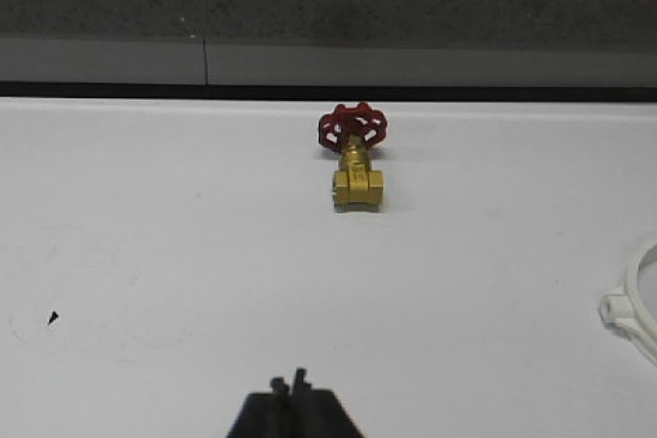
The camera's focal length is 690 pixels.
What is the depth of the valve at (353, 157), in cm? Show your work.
Real size ~ 7.3 cm
Opposite edges: (353, 107), (353, 209)
Size in pixels = 209 - 107 = 102 px
Depth = focal length * real size / size in pixels = 690 * 7.3 / 102 = 49.4 cm
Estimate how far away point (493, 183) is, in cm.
51.2
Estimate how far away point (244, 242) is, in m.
0.467
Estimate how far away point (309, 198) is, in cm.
49.6
